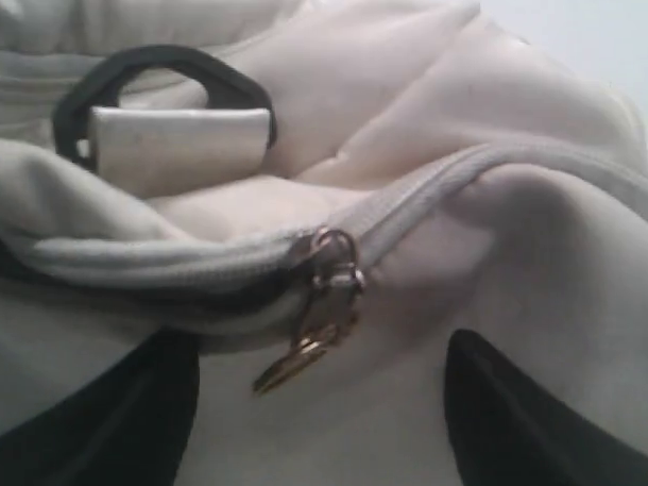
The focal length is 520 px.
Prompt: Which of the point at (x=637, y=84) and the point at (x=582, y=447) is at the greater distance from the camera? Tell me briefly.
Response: The point at (x=637, y=84).

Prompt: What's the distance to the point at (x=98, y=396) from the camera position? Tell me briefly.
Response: It's 0.083 meters away.

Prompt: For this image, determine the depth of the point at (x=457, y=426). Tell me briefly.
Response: I'd estimate 0.112 meters.

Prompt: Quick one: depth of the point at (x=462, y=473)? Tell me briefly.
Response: Roughly 0.108 meters.

